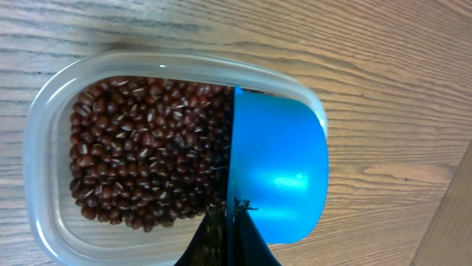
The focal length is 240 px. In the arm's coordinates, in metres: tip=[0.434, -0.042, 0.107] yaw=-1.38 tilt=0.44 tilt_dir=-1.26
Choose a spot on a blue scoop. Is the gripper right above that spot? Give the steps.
Blue scoop: at (279, 165)
Spot straight below the gripper: (195, 161)
Error right in the image ≈ 0.025 m
Error up in the image ≈ 0.015 m
Image right, in the arm's axes = (cos(yaw), sin(yaw)) = (cos(-1.38), sin(-1.38)) = (0.190, -0.982)
Image up, in the arm's axes = (-sin(yaw), cos(yaw)) = (0.982, 0.190)
Move = error right × image right + error up × image up = 0.025 × (0.190, -0.982) + 0.015 × (0.982, 0.190) = (0.019, -0.022) m
New position = tip + move = (0.434, -0.042) + (0.019, -0.022) = (0.453, -0.064) m
Length of the move = √(0.019² + (-0.022)²) = 0.029 m
Lined up (within 0.02 m)? 0.029 ≥ 0.02, so no
